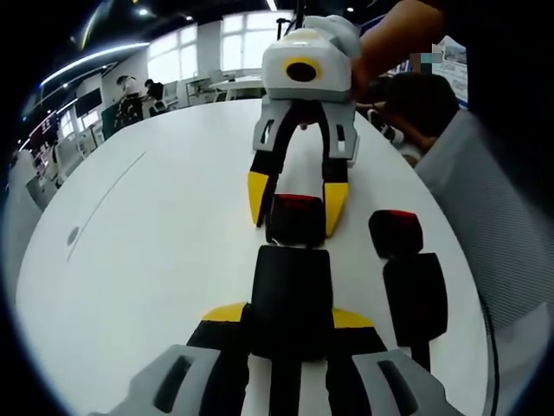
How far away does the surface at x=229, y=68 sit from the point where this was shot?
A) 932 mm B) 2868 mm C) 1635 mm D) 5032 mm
B)
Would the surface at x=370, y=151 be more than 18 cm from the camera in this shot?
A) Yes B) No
A)
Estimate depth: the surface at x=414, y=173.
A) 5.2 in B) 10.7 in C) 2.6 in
B)
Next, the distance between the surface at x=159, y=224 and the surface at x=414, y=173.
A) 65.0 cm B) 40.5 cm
B)
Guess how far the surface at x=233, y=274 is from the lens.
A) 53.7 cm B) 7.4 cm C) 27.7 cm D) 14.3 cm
D)
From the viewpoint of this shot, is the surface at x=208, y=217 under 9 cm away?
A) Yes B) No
B)
